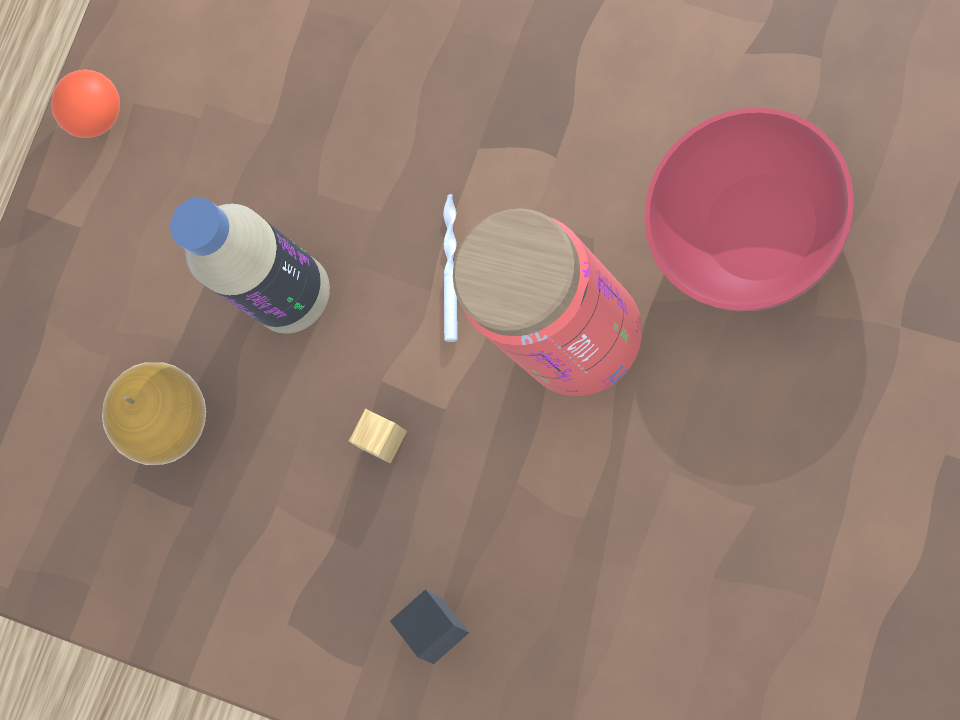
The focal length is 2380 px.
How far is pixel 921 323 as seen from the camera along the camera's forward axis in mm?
1311

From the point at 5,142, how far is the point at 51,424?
0.87 metres

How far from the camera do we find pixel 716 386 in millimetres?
1339

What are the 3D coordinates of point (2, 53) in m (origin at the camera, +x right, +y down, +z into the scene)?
(-0.463, -0.297, 2.308)

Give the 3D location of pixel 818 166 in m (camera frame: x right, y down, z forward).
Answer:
(0.190, -0.109, 1.337)

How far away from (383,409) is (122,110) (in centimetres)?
27.7

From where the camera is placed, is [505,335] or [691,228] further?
[691,228]

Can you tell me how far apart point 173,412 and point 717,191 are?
341 millimetres

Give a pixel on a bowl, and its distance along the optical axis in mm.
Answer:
[749, 209], 1356 mm

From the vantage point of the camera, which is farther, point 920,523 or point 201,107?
point 201,107

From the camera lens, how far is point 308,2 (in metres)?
1.49

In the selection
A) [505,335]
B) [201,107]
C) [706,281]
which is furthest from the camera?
[201,107]

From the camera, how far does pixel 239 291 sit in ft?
4.44

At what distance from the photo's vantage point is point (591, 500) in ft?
4.41

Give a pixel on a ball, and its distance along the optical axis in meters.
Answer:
(85, 103), 1.475 meters

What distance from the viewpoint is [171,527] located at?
4.673 feet

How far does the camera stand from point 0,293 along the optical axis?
4.940 feet

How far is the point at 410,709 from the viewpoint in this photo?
4.419ft

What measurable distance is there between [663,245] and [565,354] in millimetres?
103
